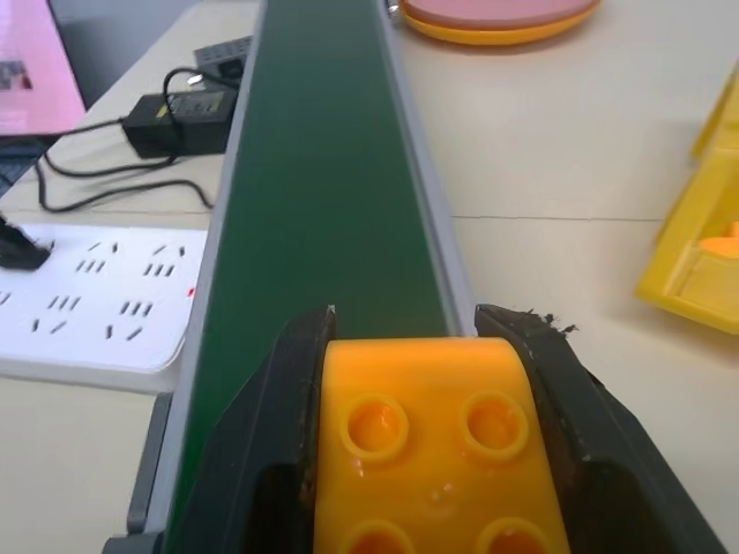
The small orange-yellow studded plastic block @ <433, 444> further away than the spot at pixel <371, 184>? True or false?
False.
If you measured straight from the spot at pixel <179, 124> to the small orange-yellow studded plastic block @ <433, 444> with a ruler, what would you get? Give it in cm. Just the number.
37
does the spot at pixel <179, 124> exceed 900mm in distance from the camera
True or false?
False.
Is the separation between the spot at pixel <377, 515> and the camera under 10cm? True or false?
True.
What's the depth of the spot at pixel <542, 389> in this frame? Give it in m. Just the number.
0.07
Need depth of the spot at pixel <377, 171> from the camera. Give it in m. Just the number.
0.21
